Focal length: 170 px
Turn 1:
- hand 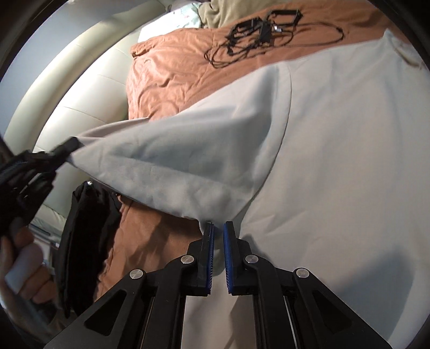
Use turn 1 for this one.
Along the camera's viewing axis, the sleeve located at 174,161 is 14.3 cm out.
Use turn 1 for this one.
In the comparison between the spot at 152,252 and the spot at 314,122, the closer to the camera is the spot at 314,122.
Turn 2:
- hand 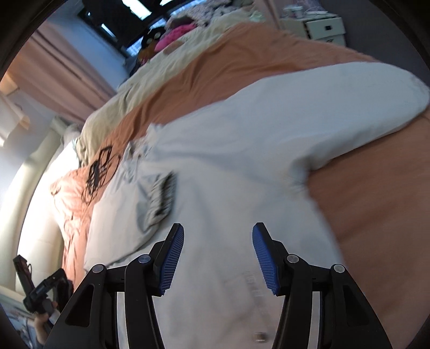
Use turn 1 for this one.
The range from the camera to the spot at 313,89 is 14.9 cm.
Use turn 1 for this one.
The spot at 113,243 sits 26.4 cm from the camera.
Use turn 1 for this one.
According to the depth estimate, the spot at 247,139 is 15.4 cm from the camera.
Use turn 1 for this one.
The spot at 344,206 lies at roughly 9.1 cm from the camera.
